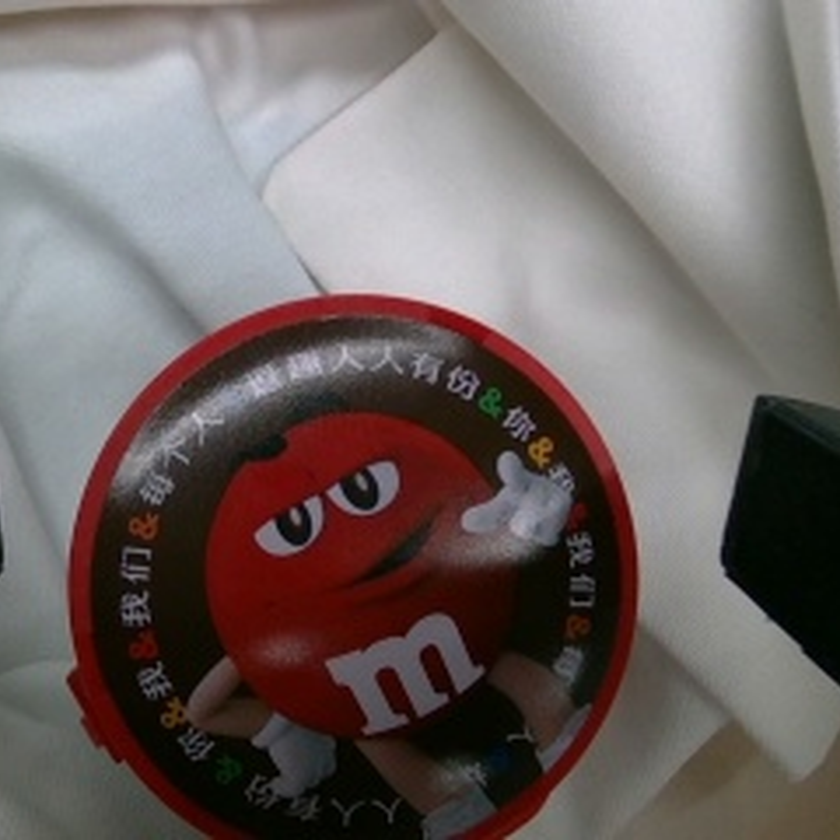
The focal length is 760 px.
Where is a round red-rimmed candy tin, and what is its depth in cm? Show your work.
Pixel: (355, 554)
Opposite edges: (71, 566), (635, 566)
Apparent span = 635 − 71 = 564 px
Real span ≈ 6.3 cm
Distance = focal length × real span ÷ apparent span = 760 × 6.3 ÷ 564 = 8.5 cm
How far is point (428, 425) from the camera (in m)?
0.084
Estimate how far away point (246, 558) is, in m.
0.081
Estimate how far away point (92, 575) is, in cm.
8.2
